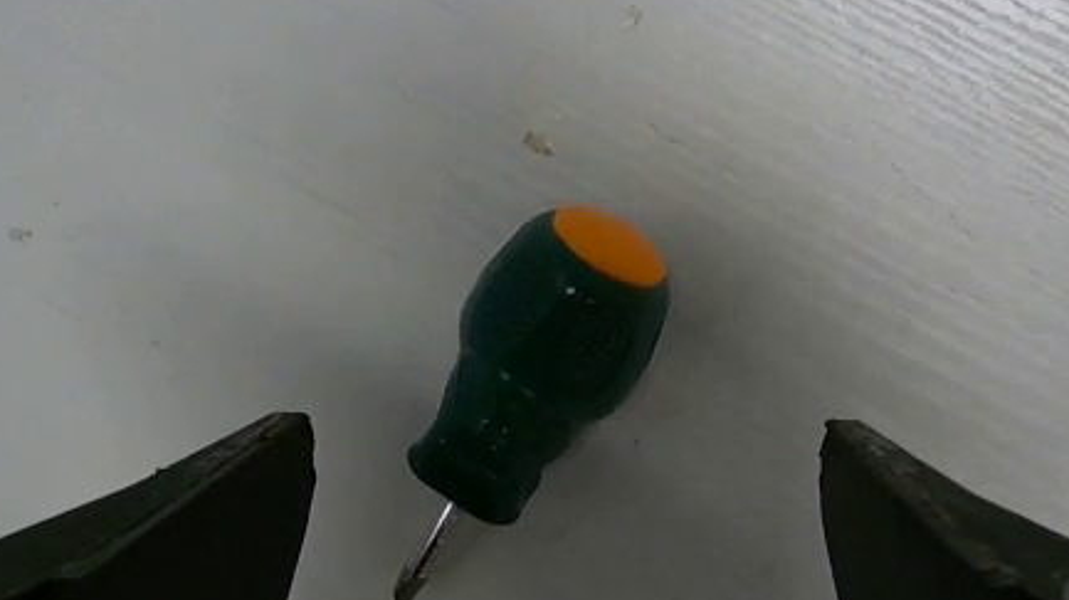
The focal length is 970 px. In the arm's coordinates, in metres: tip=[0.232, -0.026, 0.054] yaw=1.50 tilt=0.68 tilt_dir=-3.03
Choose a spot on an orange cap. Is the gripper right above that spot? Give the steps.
Orange cap: pixel (611, 245)
Where the gripper would land: (582, 404)
Error right in the picture ≈ 0.004 m
Error up in the picture ≈ 0.027 m
Picture right, in the arm's axes = (cos(yaw), sin(yaw)) = (cos(1.50), sin(1.50)) = (0.071, 0.997)
Picture up, in the arm's axes = (-sin(yaw), cos(yaw)) = (-0.997, 0.071)
Move = error right × picture right + error up × picture up = 0.004 × (0.071, 0.997) + 0.027 × (-0.997, 0.071) = (-0.027, 0.006) m
Goal = tip + move = (0.232, -0.026) + (-0.027, 0.006) = (0.205, -0.020) m
Length of the move = √((-0.027)² + 0.006²) = 0.028 m
Lined up (within 0.02 m)? 0.028 ≥ 0.02, so no
